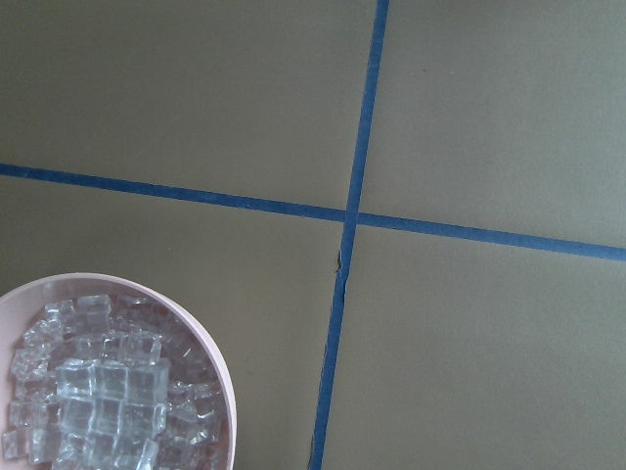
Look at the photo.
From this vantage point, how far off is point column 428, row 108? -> 38.1 centimeters
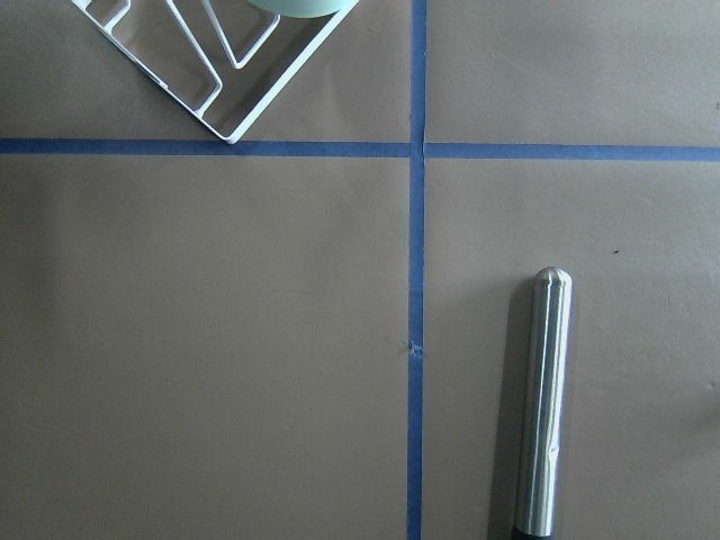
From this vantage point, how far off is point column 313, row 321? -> 34.7 centimeters
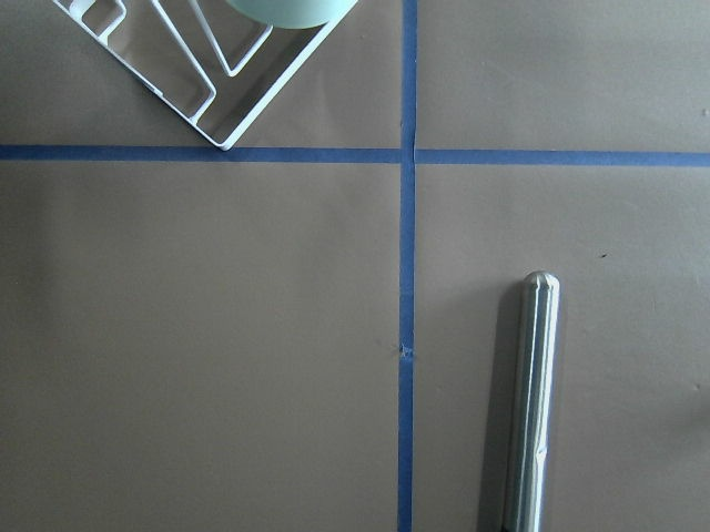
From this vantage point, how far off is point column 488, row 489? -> 35.6 centimeters
